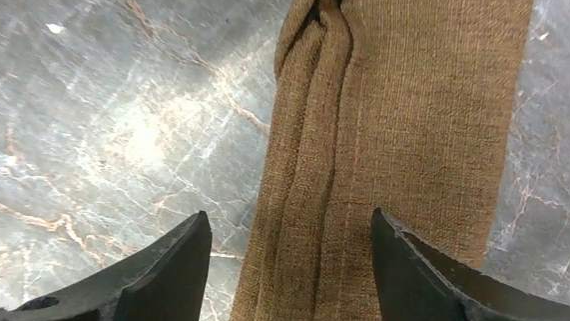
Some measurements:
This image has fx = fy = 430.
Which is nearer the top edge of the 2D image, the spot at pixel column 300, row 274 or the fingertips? The fingertips
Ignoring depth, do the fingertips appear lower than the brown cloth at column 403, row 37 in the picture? Yes
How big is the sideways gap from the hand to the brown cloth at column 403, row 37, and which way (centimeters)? Right 4.0 centimeters
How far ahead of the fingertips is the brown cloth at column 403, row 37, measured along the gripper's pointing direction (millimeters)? Approximately 51 millimeters
